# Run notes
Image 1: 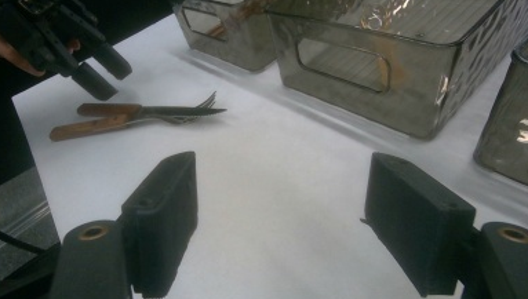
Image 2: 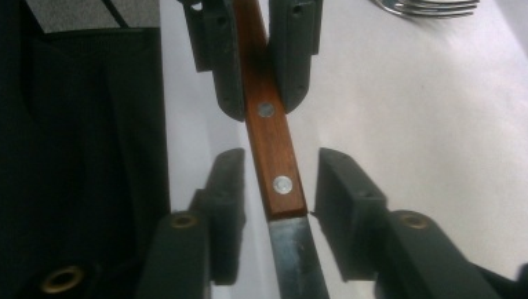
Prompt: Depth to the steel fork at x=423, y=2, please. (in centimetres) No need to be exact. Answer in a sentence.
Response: The camera is separated from the steel fork at x=423, y=2 by 19 cm.

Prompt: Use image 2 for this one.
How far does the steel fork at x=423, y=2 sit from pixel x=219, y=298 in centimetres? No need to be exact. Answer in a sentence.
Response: Pixel x=219, y=298 and the steel fork at x=423, y=2 are 21 cm apart.

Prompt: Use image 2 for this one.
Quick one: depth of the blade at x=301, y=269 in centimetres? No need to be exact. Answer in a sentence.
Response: The z-distance from the camera to the blade at x=301, y=269 is 9 cm.

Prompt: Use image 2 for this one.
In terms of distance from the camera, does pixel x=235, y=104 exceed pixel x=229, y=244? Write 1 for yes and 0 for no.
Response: 1

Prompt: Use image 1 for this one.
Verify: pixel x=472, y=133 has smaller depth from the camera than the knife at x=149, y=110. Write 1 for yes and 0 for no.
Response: 1

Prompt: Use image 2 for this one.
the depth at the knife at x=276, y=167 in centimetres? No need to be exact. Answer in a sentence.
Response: Looking through the camera, the knife at x=276, y=167 is about 10 cm away.

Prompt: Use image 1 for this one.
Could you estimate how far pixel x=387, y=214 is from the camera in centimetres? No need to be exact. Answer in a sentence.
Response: Looking through the camera, pixel x=387, y=214 is about 9 cm away.

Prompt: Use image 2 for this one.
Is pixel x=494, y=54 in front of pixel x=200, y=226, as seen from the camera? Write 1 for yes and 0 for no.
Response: 0

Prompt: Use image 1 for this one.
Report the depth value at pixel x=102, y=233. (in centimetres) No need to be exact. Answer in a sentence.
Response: The depth of pixel x=102, y=233 is 6 cm.

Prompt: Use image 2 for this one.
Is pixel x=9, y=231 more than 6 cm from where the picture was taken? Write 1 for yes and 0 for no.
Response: 1

